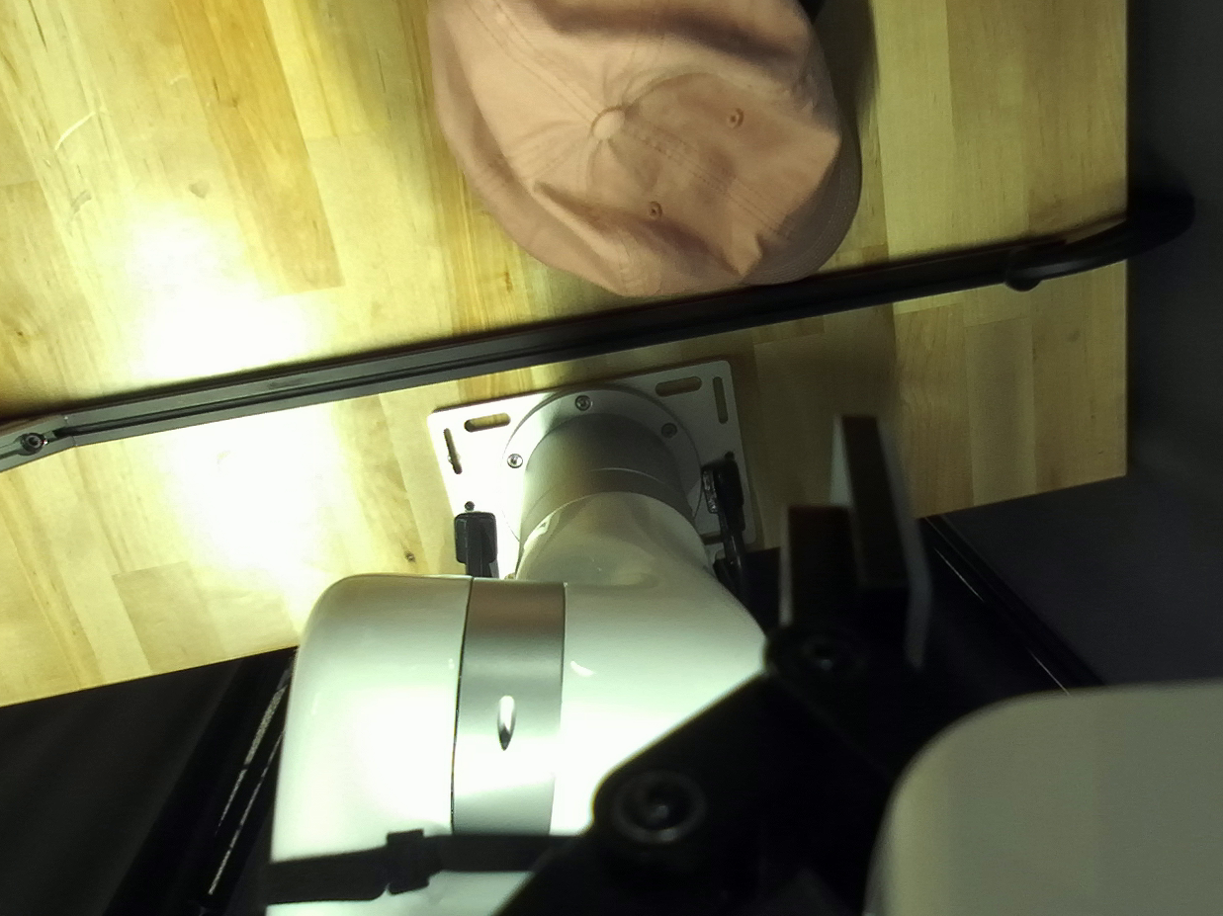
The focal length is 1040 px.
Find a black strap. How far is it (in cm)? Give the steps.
Position in the image: (329, 878)
Endpoints: (266, 887), (548, 835)
Apparent size = sqrt((548 - 266)**2 + (887 - 835)**2) = 287 px
True size ~ 9.6 cm
Distance from the camera = focal length * true size / apparent size = 1040 * 9.6 / 287 = 34.8 cm
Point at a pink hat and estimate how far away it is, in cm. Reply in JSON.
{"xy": [632, 89], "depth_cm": 44.2}
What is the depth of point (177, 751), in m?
1.173
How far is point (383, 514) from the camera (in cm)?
66.1
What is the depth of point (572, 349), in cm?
62.8
